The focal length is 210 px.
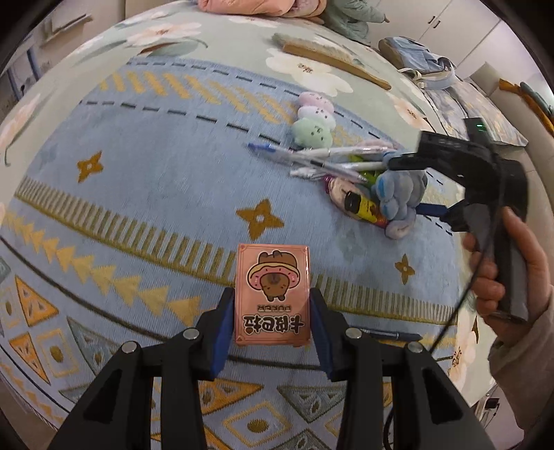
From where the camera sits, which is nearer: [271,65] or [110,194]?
[110,194]

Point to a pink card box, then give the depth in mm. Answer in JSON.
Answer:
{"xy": [273, 294], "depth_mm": 117}

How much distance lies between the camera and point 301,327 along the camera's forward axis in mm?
111

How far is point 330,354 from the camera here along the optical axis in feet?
0.240

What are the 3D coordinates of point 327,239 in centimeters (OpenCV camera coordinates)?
(5.9, 0.2, 22.7)

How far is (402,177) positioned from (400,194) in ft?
0.071

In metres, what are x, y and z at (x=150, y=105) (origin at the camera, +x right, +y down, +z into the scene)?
(-0.177, -0.190, 0.225)

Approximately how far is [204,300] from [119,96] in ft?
1.107

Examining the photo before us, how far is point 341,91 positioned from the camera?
35.9cm

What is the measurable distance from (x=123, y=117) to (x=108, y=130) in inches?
1.16

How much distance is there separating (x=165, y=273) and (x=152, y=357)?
113 mm

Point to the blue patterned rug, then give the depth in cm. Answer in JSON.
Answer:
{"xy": [156, 173], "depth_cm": 19.9}

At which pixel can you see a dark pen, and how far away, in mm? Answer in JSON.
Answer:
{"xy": [391, 335], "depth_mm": 208}

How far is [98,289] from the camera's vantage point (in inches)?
5.60

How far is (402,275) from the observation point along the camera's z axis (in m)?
0.245

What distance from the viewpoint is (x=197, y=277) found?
0.176 metres

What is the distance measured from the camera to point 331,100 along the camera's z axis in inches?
13.03

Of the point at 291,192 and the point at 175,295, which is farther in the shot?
the point at 291,192

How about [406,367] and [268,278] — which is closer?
[406,367]

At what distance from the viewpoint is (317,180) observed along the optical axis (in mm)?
249

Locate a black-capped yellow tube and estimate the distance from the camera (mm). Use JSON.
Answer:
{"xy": [364, 207], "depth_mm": 232}
